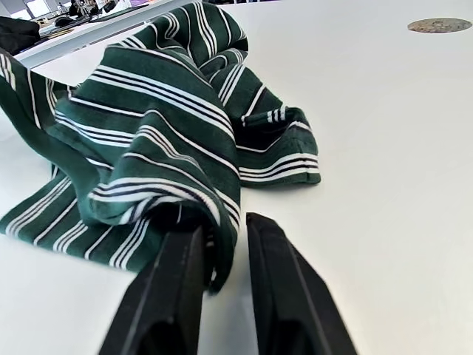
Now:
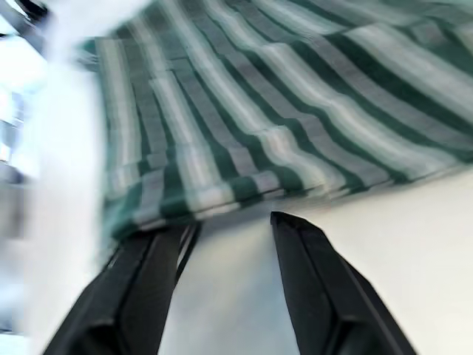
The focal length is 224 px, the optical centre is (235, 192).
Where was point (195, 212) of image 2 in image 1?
moved
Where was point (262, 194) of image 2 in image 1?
moved
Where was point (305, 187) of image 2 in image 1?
moved
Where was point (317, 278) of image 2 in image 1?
on the gripper
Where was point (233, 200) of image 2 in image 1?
moved
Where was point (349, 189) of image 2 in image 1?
moved
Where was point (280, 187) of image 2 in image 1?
moved
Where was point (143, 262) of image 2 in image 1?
on the gripper
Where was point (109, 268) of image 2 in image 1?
on the gripper
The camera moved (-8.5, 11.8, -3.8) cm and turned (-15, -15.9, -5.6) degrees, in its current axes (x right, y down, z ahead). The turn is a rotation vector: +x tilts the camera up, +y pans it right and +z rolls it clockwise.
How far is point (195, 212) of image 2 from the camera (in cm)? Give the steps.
Match in image 1: it moved, so can't triangulate
Depth by eye ≈ 7.8 cm
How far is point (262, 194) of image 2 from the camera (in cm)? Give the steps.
Match in image 1: it moved, so can't triangulate
Depth by eye ≈ 8.6 cm
